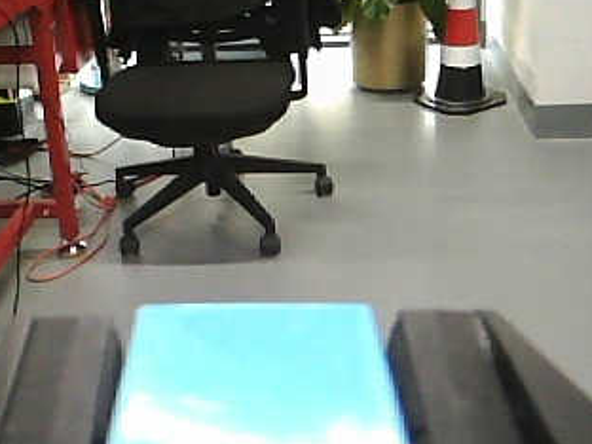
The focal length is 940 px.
**Question:** Estimate the distance from the camera to the light blue block located at x=260, y=431.
**Answer:** 0.3ft

**Question:** How far do you reckon the point at x=50, y=194 is from the light blue block located at x=260, y=431?
**Answer:** 8.7ft

**Question:** ok so the point at x=202, y=133 and the point at x=401, y=65, which one is further away from the camera in this shot
**Answer:** The point at x=401, y=65

**Question:** In this picture, how far from the camera is the point at x=475, y=376?
**Answer:** 0.3ft

**Question:** Say how far the point at x=475, y=376 is from the point at x=401, y=65.
**Answer:** 10.5ft

**Question:** Find the distance between the point at x=207, y=128 and the camera.
**Answer:** 7.1ft

